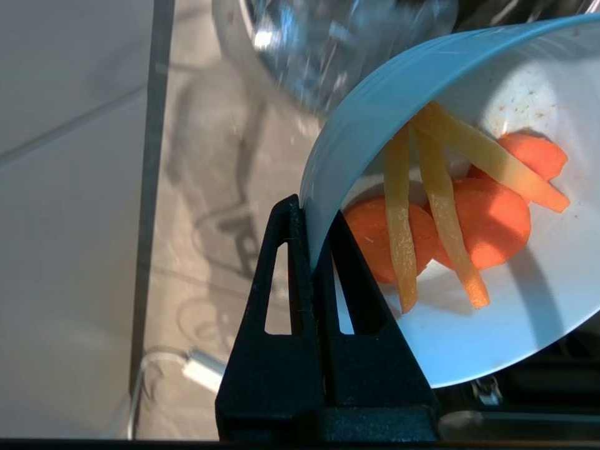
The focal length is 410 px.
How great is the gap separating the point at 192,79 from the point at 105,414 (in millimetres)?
586

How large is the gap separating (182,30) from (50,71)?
27.5cm

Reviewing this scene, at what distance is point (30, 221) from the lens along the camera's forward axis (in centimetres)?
32.5

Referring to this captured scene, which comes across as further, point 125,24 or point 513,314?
point 125,24

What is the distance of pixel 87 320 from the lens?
1.679 ft

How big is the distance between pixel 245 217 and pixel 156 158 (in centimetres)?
16.9

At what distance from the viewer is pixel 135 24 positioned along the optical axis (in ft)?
1.322

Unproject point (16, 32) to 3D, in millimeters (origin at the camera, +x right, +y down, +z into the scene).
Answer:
(-183, -125, 251)

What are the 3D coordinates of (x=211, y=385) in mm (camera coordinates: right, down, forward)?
(-188, 341, 844)

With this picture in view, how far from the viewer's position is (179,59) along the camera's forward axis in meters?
0.548

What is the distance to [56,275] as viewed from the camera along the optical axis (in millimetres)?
396

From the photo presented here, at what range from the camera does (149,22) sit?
435 mm

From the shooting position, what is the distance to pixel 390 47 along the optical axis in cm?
24.8

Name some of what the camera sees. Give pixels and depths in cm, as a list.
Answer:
- scraps (450, 213): 14.3 cm

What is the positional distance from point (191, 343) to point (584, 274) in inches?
31.31

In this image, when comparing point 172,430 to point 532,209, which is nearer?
point 532,209

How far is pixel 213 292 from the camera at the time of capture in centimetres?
76.0

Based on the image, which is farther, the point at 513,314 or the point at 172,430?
the point at 172,430
